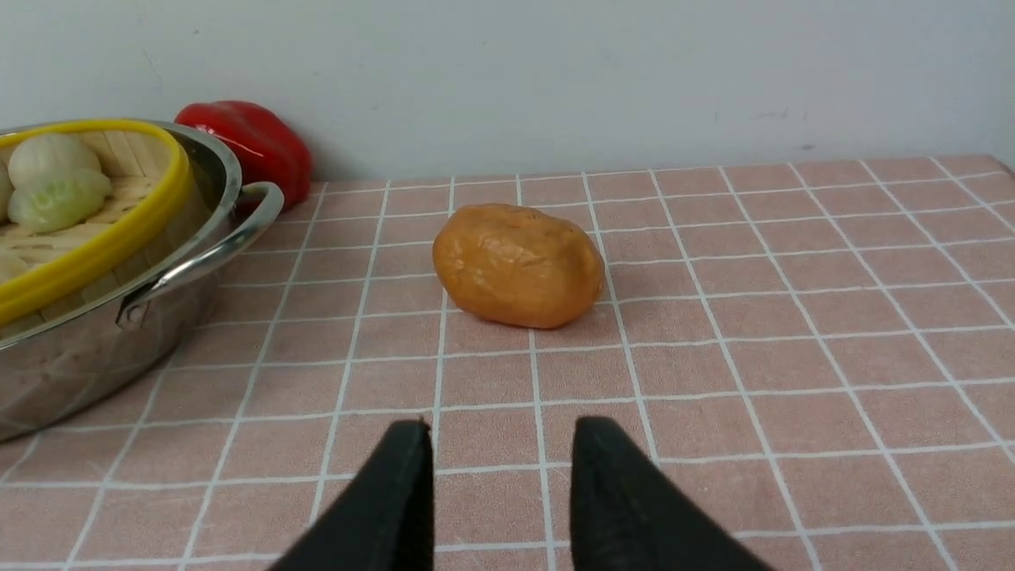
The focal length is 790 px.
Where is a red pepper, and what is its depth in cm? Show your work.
Pixel: (271, 153)
Edge pixels: (207, 103), (308, 191)
Apparent size = sqrt((308 - 207)^2 + (191 - 103)^2) = 134 px
Physical size ≈ 8.7 cm
Depth = focal length * physical size / apparent size = 790 * 8.7 / 134 = 51.3 cm
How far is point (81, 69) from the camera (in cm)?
55.3
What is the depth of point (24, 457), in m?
0.368
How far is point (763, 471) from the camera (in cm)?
32.1
